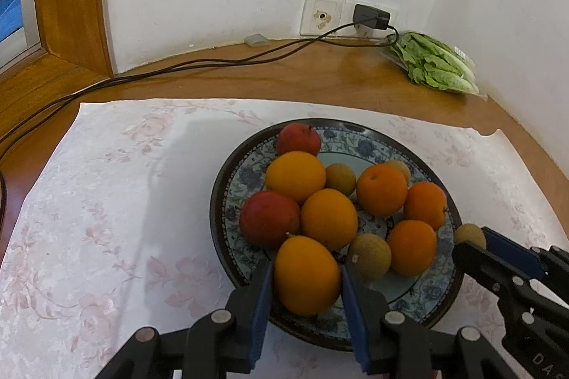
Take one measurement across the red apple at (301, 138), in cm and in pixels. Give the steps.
True span: about 2.9 cm
Edge pixels: (277, 138), (320, 139)
Span in the image = sqrt((320 - 277)^2 + (139 - 138)^2) = 43 px
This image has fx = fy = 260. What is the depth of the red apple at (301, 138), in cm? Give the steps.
Depth = focal length * true span / span in the image = 260 * 2.9 / 43 = 17.5 cm
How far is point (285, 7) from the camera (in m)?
0.35
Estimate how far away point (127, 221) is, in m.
0.14
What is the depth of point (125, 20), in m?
0.22
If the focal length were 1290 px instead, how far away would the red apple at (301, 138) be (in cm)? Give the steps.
Depth = focal length * true span / span in the image = 1290 * 2.9 / 43 = 87.0 cm
